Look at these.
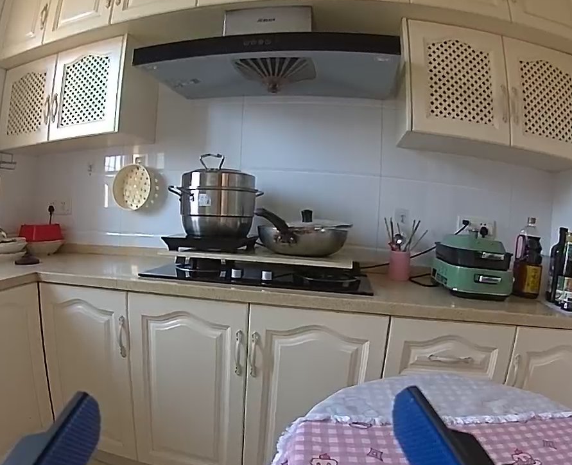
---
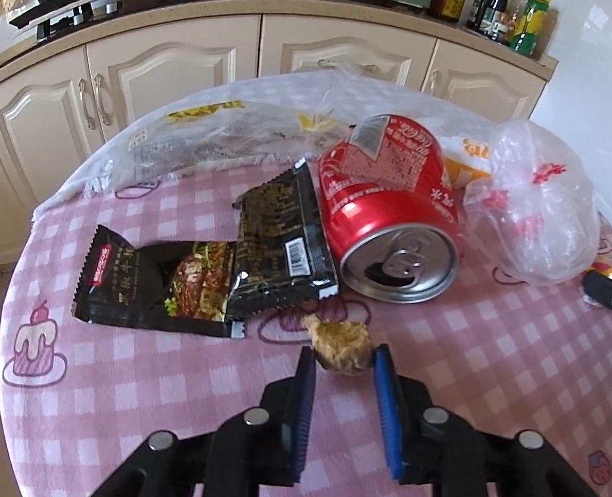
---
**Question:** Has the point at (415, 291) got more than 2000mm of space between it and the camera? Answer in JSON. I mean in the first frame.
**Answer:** {"answer": false}

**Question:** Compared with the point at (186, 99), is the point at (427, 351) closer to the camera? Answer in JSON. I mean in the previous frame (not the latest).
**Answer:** {"answer": true}

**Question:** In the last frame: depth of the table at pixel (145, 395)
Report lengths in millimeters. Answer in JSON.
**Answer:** {"answer_mm": 114}

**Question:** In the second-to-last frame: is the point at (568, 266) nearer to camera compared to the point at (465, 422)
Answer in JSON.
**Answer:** {"answer": false}

